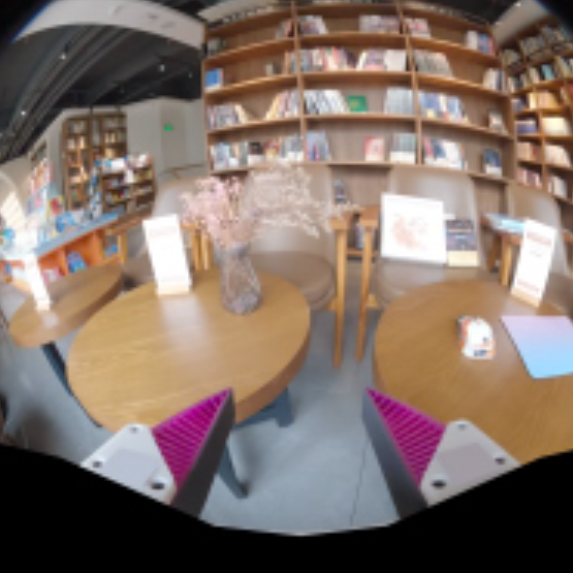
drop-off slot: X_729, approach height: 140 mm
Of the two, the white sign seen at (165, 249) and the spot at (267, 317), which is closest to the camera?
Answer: I'd say the spot at (267, 317).
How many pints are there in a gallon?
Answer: Eight pints
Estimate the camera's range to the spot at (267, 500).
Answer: Its depth is about 0.616 meters.
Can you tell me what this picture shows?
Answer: It shows a gripper facing round wooden tables with signs, a vase of dried flowers and a computer mouse, with chairs and tall bookshelves behind.
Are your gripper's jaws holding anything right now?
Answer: No, they're empty.
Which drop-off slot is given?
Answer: The drop-off slot is X_729.
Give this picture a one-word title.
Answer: Bookshop
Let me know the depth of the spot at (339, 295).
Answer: Estimated at 0.999 meters.
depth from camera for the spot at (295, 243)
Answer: 1.231 meters, roughly.
